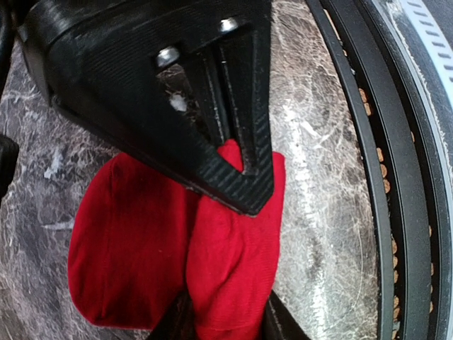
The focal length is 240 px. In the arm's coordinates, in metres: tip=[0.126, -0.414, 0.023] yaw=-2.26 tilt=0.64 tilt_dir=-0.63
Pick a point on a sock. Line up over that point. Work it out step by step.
Sock: at (233, 247)
Going straight down, the gripper lands at: (225, 297)
Gap right in the image: about 0.004 m
Gap up in the image: about 0.022 m
Image right, in the arm's axes = (cos(yaw), sin(yaw)) = (cos(-2.26), sin(-2.26)) = (-0.636, -0.772)
Image up, in the arm's axes = (-sin(yaw), cos(yaw)) = (0.772, -0.636)
Move = gap right * image right + gap up * image up = 0.004 * (-0.636, -0.772) + 0.022 * (0.772, -0.636) = (0.014, -0.017) m
Target = tip + move = (0.126, -0.414) + (0.014, -0.017) = (0.140, -0.431) m
Distance to move = sqrt(0.014^2 + (-0.017)^2) = 0.022 m
Lined up before the move (within 0.02 m)? 0.022 >= 0.02, so no
